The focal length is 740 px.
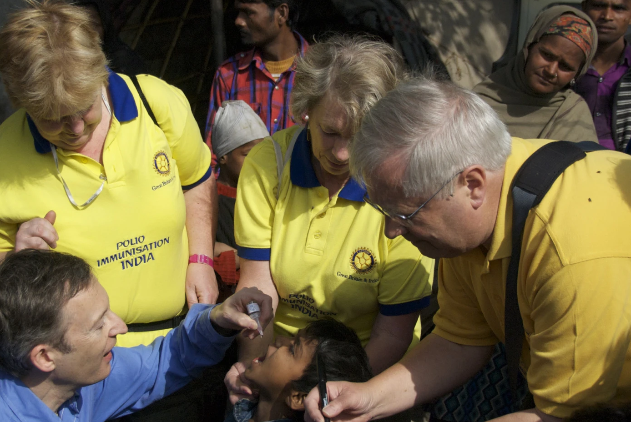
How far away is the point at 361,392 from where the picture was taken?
232 centimetres

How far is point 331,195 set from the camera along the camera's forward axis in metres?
2.77

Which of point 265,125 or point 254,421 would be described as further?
point 265,125

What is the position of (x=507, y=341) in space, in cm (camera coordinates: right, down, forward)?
(56, 38, 218)

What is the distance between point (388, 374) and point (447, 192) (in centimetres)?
74

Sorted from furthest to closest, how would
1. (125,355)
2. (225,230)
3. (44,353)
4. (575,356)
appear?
(225,230) → (125,355) → (44,353) → (575,356)

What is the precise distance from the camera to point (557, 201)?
1943 millimetres

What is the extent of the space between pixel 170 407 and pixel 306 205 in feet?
3.19

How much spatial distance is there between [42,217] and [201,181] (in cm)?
76

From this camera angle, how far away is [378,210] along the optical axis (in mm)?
2268

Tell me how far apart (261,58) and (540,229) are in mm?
3429

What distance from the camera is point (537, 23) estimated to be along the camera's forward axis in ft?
12.8

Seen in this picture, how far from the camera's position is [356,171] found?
212 centimetres

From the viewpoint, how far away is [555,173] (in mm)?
1992

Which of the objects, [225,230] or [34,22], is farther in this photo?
[225,230]

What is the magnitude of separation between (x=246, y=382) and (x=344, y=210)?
72 centimetres

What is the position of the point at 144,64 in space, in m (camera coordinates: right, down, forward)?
(-1.35, -1.16, 5.84)

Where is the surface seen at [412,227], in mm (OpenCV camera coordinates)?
(265, 44, 2041)

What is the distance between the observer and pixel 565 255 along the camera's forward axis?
6.13ft

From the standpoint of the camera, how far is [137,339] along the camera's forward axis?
2.83 meters

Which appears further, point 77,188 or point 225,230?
point 225,230

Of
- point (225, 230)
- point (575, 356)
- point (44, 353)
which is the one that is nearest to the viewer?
point (575, 356)

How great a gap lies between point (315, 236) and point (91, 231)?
819mm
